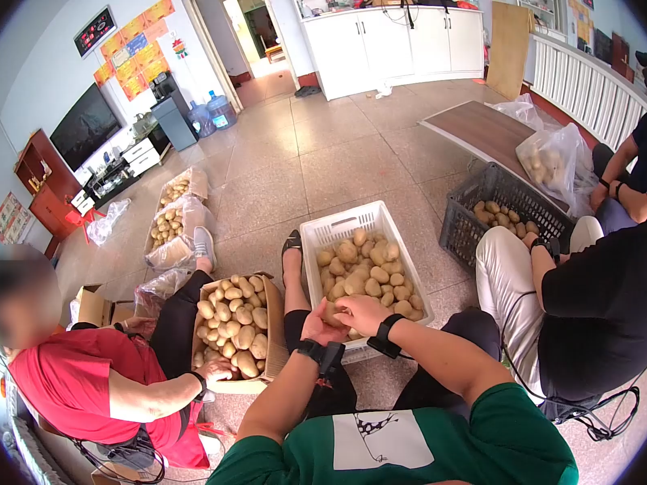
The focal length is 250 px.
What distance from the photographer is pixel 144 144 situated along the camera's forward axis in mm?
2600

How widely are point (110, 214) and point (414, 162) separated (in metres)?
3.391

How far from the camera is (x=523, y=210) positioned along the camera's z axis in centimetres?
83.1

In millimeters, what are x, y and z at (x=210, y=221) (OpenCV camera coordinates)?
(-722, -130, 1475)

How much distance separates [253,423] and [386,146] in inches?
67.69

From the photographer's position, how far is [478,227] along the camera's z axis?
752 millimetres

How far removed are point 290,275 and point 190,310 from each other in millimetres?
415

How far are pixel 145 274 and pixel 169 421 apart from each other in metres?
1.436

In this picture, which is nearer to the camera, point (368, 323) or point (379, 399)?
point (368, 323)

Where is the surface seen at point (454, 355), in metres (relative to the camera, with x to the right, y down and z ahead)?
(0.206, 0.180, 0.325)

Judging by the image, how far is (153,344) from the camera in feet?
2.157

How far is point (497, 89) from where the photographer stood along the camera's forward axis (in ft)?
7.284

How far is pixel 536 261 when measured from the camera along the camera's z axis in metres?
0.462

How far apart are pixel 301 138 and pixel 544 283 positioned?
6.680 feet

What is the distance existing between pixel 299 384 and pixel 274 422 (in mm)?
90

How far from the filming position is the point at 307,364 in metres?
0.438

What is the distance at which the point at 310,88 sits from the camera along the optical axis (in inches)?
111.38

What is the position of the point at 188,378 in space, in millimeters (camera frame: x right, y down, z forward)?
(-375, 384, 547)

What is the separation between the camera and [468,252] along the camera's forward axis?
0.887 meters
